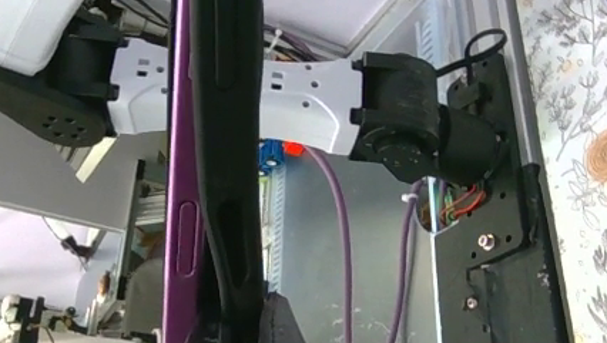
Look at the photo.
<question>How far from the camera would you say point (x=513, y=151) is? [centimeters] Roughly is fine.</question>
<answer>54</answer>
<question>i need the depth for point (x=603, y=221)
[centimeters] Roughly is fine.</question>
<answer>45</answer>
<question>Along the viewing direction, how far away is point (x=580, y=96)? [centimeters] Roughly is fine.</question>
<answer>50</answer>
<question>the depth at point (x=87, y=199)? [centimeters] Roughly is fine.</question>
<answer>221</answer>
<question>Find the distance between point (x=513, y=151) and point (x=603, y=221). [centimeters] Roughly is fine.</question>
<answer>11</answer>
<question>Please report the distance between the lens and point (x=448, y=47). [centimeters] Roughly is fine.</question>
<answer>68</answer>
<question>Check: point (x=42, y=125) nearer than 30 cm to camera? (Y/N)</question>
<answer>N</answer>
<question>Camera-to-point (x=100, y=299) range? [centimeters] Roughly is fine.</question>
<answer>221</answer>
